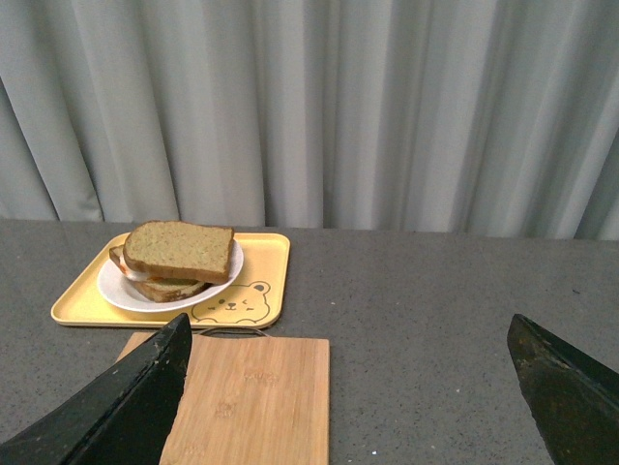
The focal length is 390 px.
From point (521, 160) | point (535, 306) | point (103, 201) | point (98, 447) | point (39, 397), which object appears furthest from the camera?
point (103, 201)

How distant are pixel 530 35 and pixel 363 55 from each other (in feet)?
0.819

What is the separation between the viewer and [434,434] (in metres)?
0.371

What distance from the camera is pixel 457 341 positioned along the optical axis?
0.476m

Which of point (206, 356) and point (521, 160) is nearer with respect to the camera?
point (206, 356)

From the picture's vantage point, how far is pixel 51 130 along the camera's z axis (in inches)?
25.26

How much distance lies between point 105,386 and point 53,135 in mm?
726

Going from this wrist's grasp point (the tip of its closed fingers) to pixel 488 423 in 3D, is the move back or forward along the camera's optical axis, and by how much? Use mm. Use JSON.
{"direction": "forward", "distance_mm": 280}

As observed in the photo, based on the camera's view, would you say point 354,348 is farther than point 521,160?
No

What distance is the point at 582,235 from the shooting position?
72.0cm

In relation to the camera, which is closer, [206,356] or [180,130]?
[206,356]

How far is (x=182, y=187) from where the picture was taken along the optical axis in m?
0.714

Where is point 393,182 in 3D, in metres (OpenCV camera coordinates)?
(0.153, -0.101, 0.710)

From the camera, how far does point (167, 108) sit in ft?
2.101

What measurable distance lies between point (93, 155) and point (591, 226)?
92.2 centimetres

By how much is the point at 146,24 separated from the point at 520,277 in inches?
27.12

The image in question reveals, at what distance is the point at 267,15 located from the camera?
0.562 metres

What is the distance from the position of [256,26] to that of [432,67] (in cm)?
28.1

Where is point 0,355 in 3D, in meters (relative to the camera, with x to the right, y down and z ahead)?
(-0.374, 0.142, 0.462)

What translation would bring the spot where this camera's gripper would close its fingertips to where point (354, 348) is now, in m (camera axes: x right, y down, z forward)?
(0.046, 0.111, 0.365)

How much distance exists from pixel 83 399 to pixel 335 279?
1.738ft

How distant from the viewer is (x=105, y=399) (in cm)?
6.9

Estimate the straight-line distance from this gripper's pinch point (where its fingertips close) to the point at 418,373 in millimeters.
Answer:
375

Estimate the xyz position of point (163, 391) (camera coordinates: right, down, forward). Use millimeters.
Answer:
(-32, 34, 84)

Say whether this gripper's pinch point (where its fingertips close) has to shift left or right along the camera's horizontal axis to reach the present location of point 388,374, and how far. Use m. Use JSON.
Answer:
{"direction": "right", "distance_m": 0.080}

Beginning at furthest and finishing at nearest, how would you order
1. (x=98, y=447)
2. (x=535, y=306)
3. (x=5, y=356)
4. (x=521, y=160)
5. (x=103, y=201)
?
(x=103, y=201)
(x=521, y=160)
(x=535, y=306)
(x=5, y=356)
(x=98, y=447)

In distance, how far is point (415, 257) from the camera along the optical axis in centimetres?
64.9
